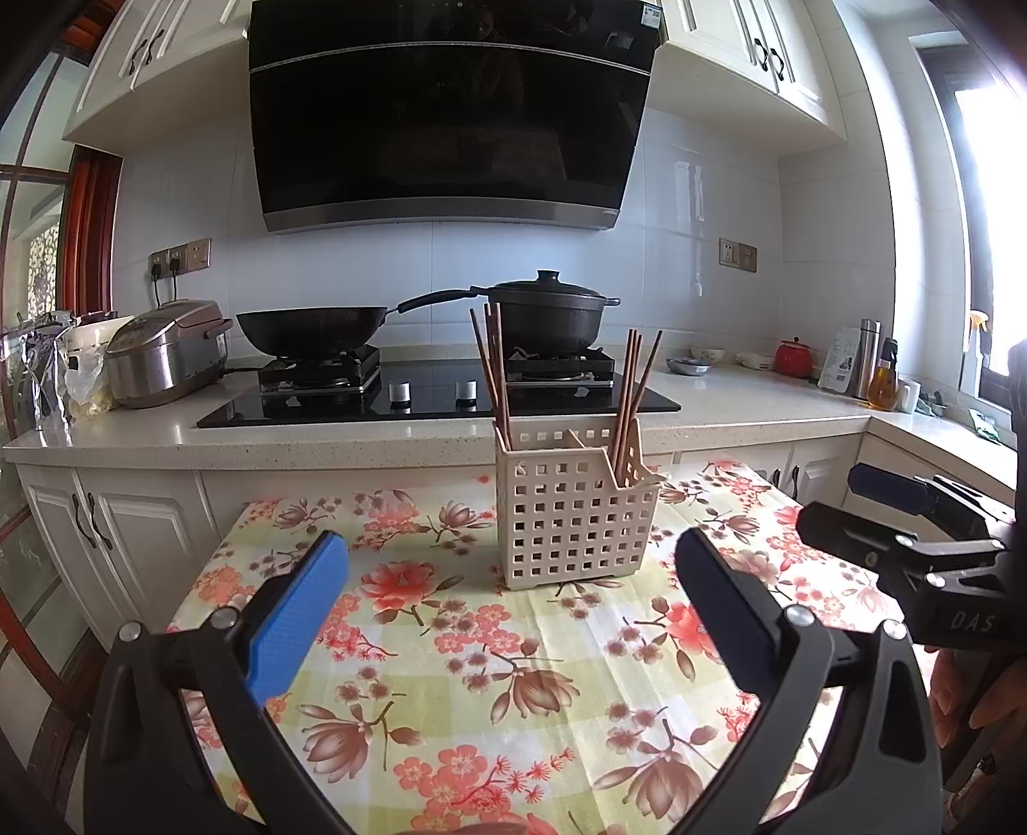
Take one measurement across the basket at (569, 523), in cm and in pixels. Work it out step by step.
True size: about 16.2 cm
Edge pixels: (573, 417), (584, 578)
Apparent size = sqrt((584 - 573)^2 + (578 - 417)^2) = 161 px
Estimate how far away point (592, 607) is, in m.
0.34
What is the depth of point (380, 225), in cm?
91.1
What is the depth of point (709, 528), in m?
0.45
